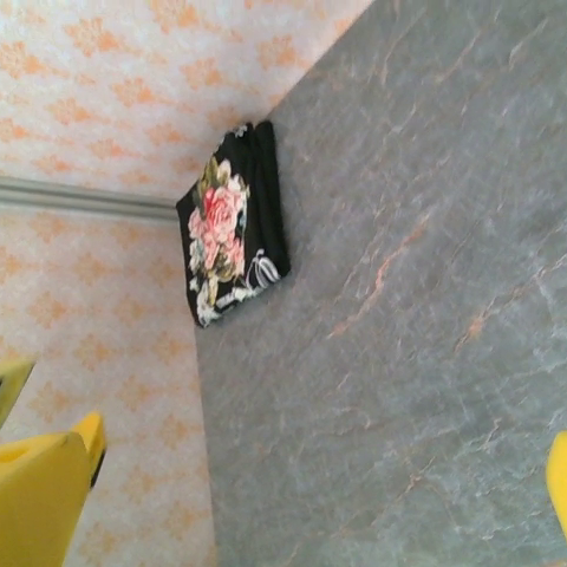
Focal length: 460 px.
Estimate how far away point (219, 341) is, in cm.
71.9
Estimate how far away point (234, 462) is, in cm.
66.9
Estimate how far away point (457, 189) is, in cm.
37.9
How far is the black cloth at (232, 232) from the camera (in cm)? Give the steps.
True size ≈ 21.7 cm
Endpoints: (221, 142), (241, 300)
Size in the image = √((241 − 221)² + (300 − 142)²) = 159 px
Depth = focal length × true size / size in the image = 460 × 21.7 / 159 = 62.8 cm
